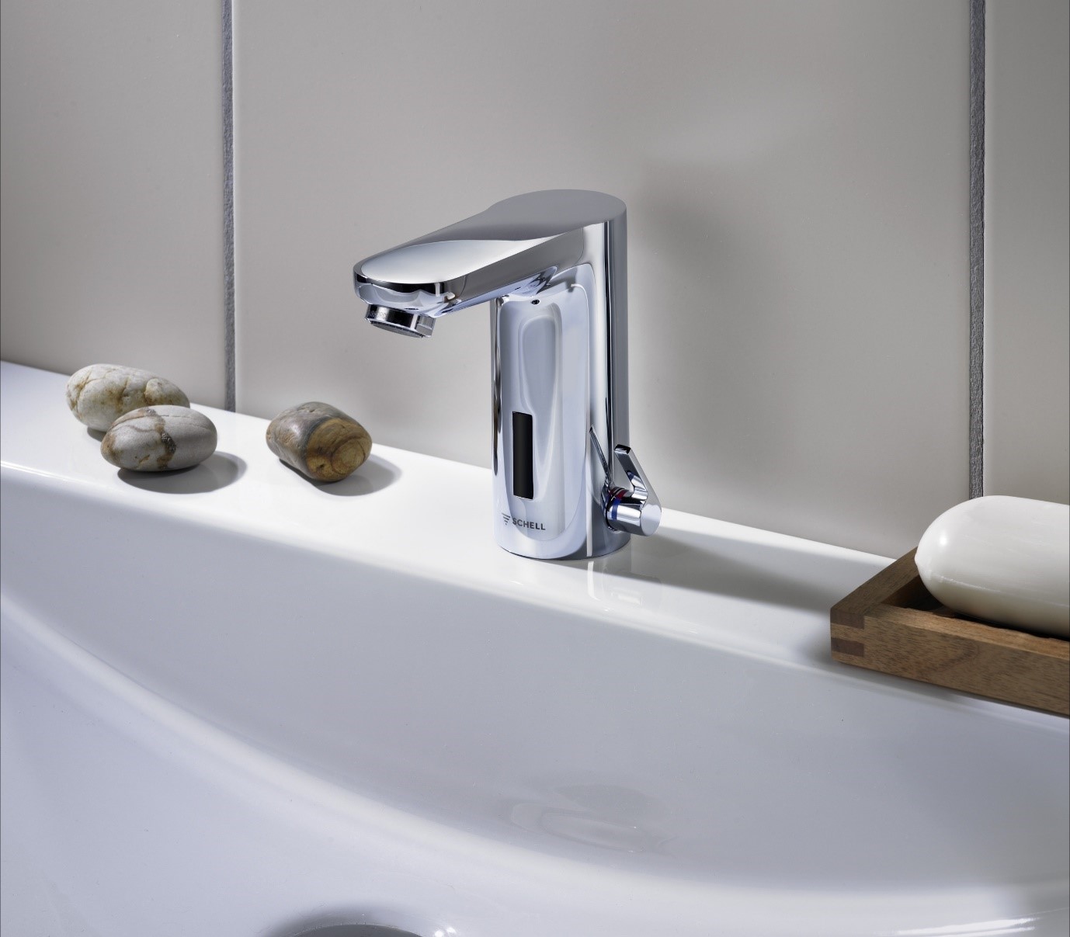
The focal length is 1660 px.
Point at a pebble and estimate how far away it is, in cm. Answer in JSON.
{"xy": [116, 393], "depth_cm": 81.6}
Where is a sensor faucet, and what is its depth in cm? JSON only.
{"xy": [540, 359], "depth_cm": 66.7}
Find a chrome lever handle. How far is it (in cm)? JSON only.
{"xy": [633, 501], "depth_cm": 68.3}
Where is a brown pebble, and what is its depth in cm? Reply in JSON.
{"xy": [319, 441], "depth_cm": 76.8}
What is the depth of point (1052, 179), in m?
0.63
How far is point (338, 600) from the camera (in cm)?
70.7
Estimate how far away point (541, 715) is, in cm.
67.2
